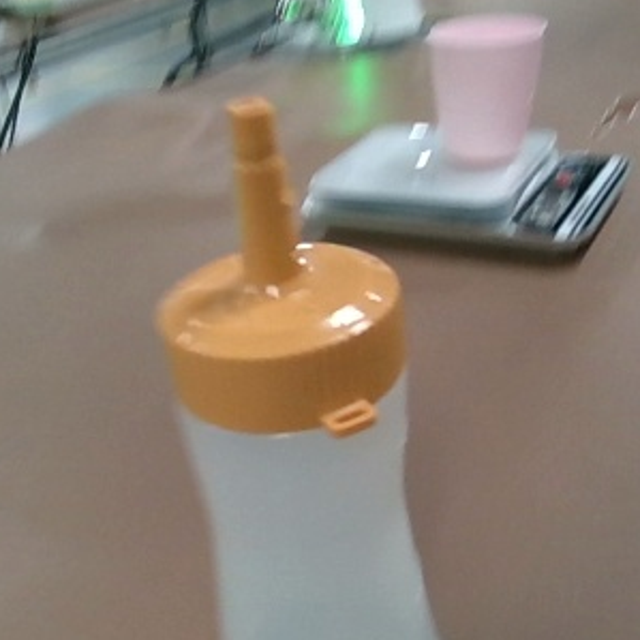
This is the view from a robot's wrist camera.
- How wide should I open the fingers to get around the pink cup? (Unit: meters) Roughly is fine.
- The pink cup is approximately 0.06 m in width.
- What distance separates the pink cup from the camera? (Unit: meters) Roughly is fine.
- The pink cup appears at a camera distance of 0.52 m.
- Looking at this picture, how long is the pink cup? (Unit: meters) Roughly is fine.
- Lengthwise, the pink cup comes in at around 0.11 m.
